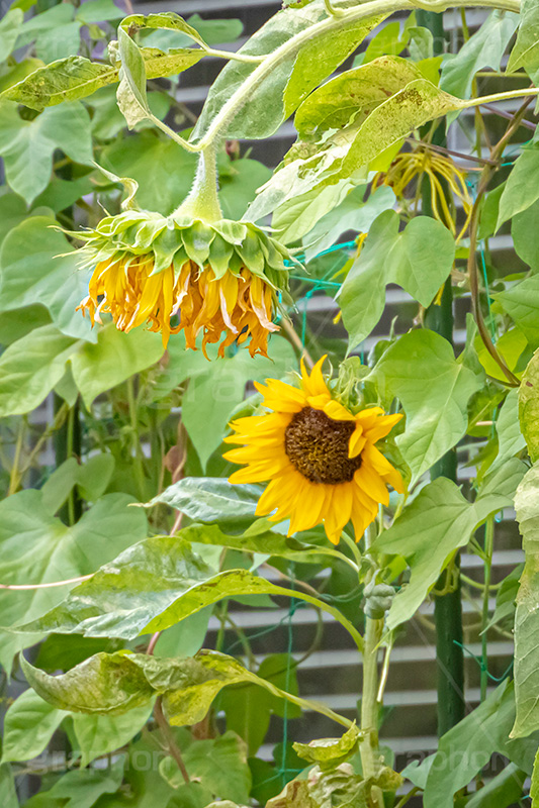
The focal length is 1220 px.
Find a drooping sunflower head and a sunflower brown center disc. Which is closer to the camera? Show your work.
Drooping sunflower head: pixel (185, 277), depth ≈ 87.9 cm
Sunflower brown center disc: pixel (321, 446), depth ≈ 103.1 cm
Compare the depths: 87.9 < 103.1
Answer: drooping sunflower head
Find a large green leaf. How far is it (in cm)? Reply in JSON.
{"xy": [154, 592], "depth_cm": 107.8}
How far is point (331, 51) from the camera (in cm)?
93.5
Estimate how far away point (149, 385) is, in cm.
148.1
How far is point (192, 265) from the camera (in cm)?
89.0
